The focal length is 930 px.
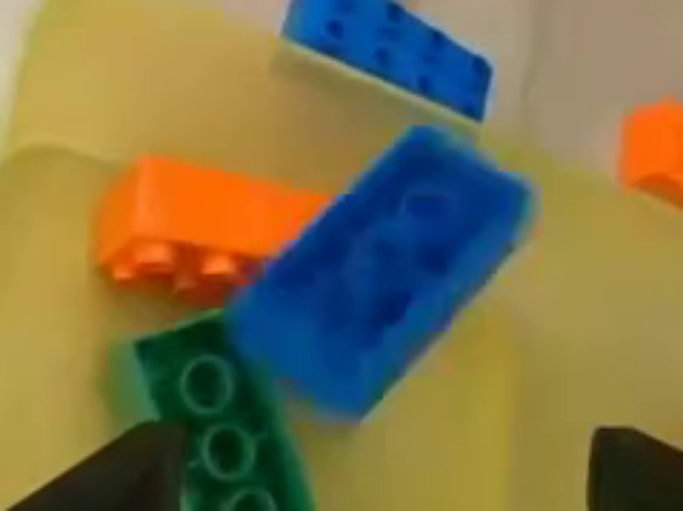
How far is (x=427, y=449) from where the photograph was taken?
0.885 ft

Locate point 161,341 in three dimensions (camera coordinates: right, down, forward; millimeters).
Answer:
(-42, 20, 210)

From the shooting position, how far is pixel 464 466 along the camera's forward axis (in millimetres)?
276

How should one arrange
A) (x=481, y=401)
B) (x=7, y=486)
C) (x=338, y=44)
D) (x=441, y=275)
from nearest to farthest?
1. (x=441, y=275)
2. (x=7, y=486)
3. (x=338, y=44)
4. (x=481, y=401)

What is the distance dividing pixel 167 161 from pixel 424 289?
69mm

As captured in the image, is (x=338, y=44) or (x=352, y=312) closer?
(x=352, y=312)

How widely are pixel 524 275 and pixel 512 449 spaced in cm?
5.5

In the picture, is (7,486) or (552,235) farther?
(552,235)

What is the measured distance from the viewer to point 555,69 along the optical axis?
0.343m

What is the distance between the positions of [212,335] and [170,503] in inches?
4.85

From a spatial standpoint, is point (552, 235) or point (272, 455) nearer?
point (272, 455)

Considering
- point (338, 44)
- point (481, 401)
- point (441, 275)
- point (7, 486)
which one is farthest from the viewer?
point (481, 401)

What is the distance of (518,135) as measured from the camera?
12.73 inches

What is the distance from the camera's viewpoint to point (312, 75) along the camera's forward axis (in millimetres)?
201

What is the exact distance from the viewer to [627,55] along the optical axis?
0.366 m

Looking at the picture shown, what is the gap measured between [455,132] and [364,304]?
5.9 centimetres

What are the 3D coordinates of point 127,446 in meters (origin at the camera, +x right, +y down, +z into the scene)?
(-0.022, 0.020, 0.094)

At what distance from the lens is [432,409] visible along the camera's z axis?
0.274 m

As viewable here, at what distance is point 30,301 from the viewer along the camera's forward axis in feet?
0.715

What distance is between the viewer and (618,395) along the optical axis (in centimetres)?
26.8

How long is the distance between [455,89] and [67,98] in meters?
0.127

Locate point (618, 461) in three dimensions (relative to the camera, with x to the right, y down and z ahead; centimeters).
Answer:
(2.9, 2.2, 9.8)

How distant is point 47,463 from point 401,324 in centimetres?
9.3
